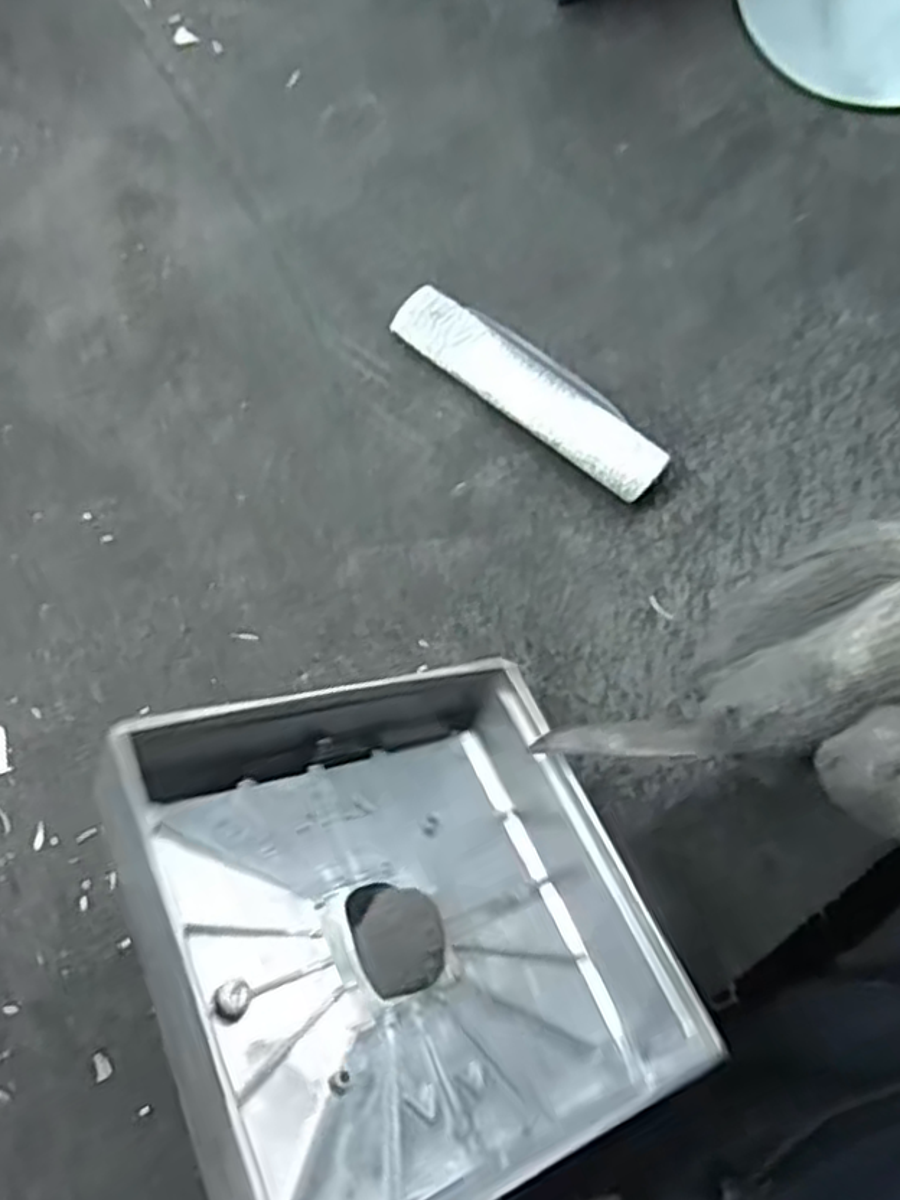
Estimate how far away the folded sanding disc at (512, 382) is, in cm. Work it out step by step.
Edge pixels: (406, 299), (658, 482)
True size ≈ 11.8 cm
Size in pixels = √((658 − 406)² + (482 − 299)²) = 311 px
Focal length ≈ 910 px
Distance from the camera = focal length × true size / size in pixels = 910 × 11.8 / 311 = 34.5 cm
